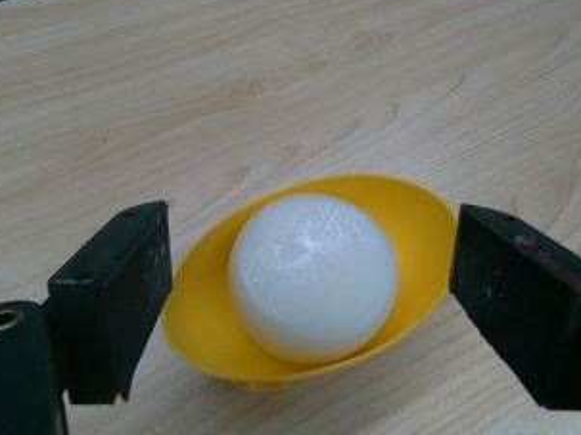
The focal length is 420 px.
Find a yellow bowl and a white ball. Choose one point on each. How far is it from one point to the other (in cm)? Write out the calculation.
Yellow bowl: at (209, 340), depth ≈ 16.4 cm
White ball: at (313, 265), depth ≈ 15.2 cm
Gap in the image plane ≈ 5.0 cm
Depth gap = 16.4 - 15.2 = 1.2 cm
Distance = sqrt(gap in the image plane^2 + depth gap^2) = sqrt(5.0^2 + 1.2^2) = 5.1 cm
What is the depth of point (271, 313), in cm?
14.8
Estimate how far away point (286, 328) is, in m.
0.146
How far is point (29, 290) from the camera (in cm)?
21.0
